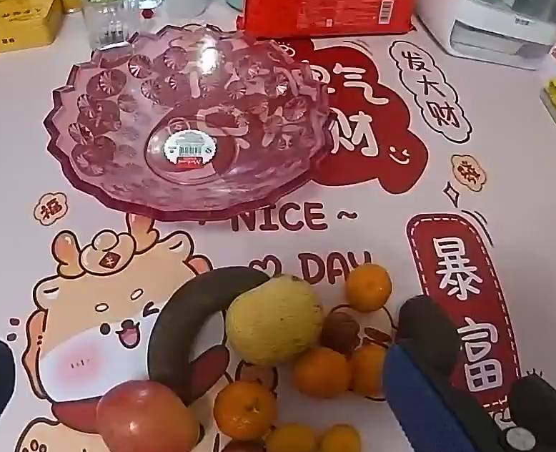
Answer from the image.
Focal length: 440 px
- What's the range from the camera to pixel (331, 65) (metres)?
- That's 0.578 m.
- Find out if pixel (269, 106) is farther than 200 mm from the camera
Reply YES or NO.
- YES.
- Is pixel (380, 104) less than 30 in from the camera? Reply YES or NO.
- YES.
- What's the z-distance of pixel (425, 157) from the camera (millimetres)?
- It's 501 mm away.
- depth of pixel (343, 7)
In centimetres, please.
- Pixel (343, 7) sits about 57.4 cm away.
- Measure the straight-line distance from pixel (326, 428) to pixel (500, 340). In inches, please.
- Looks like 7.7 in.
